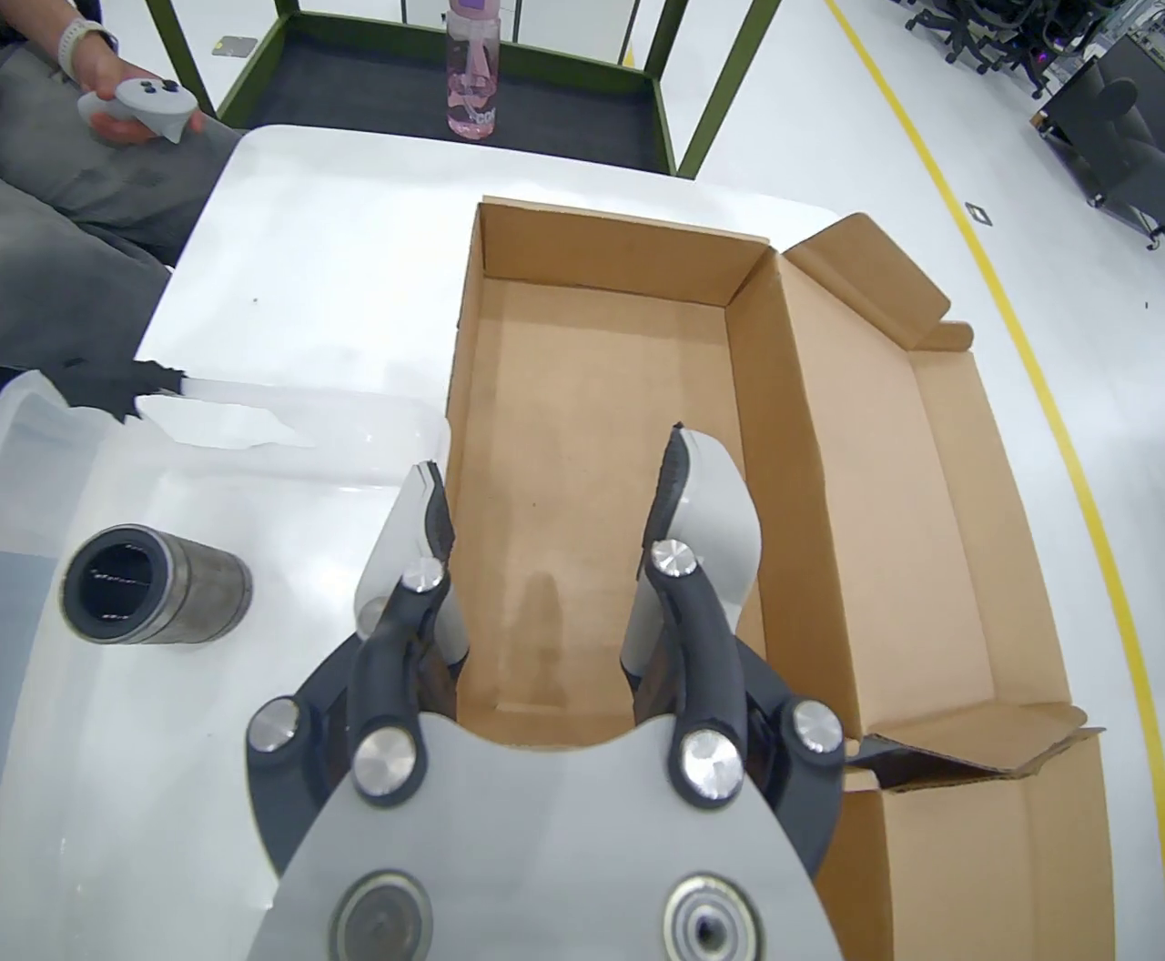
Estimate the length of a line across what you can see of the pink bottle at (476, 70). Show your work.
Physical span ≈ 7.3 cm
Edge pixels: (447, 70), (497, 70)
Apparent span = 497 - 447 = 50 px
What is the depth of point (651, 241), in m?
0.31
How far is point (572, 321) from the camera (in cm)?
34.1
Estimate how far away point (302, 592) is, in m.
0.25
